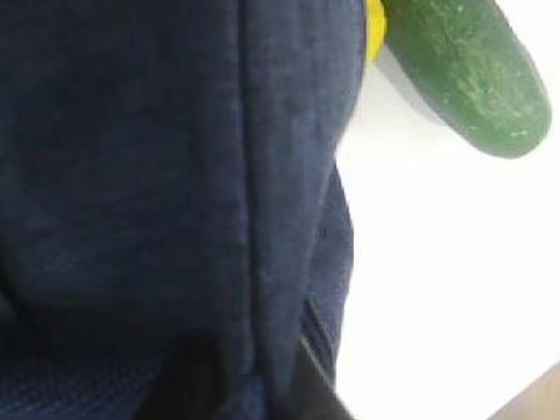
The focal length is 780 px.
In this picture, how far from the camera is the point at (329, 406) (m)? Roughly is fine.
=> about 0.09 metres
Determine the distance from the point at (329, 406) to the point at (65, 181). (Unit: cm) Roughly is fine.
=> about 6 centimetres
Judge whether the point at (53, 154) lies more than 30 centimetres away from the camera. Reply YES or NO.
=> NO
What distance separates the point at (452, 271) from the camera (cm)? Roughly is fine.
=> about 35 centimetres
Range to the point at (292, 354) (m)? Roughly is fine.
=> about 0.10 metres
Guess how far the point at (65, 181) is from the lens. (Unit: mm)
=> about 126 millimetres
